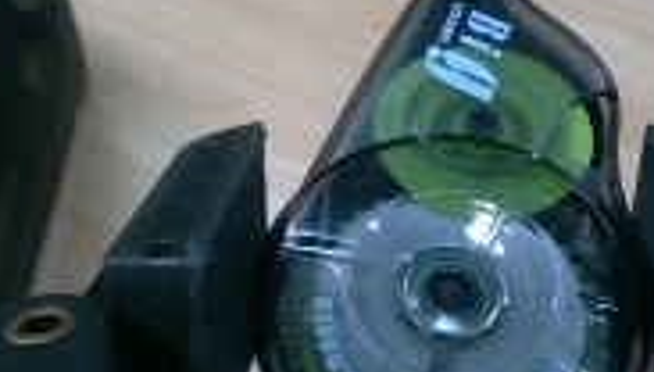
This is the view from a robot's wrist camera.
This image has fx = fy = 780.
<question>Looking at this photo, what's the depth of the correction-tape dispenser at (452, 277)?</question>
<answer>~8.0 centimetres</answer>
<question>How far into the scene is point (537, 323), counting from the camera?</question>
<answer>~7.8 centimetres</answer>
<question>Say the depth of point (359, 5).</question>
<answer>~31.1 centimetres</answer>
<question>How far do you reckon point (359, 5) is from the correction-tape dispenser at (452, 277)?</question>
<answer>~24.5 centimetres</answer>
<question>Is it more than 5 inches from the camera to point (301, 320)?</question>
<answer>no</answer>
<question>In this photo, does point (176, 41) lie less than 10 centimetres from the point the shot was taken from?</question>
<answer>no</answer>
